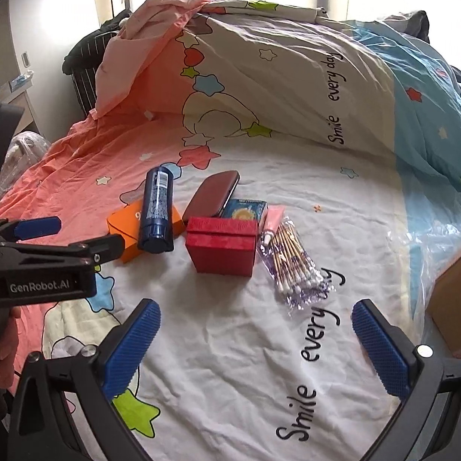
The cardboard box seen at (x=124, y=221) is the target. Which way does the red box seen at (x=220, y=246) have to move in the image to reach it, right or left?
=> left
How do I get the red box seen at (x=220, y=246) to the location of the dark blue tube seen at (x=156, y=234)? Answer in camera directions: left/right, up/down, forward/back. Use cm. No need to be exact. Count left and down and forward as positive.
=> (+8, -1, +2)
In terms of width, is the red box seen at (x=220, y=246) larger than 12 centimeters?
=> no
